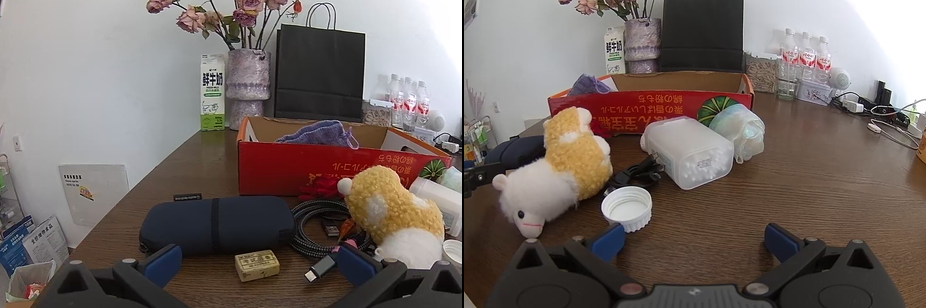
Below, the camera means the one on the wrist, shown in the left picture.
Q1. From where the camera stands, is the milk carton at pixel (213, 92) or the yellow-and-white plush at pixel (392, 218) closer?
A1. the yellow-and-white plush

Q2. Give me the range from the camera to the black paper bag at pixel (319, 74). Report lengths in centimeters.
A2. roughly 63.8 cm

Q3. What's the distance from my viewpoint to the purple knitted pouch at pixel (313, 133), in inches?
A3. roughly 10.8 in

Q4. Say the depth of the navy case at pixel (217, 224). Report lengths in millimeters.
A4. roughly 201 mm

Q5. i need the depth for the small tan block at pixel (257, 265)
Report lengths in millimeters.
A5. roughly 183 mm

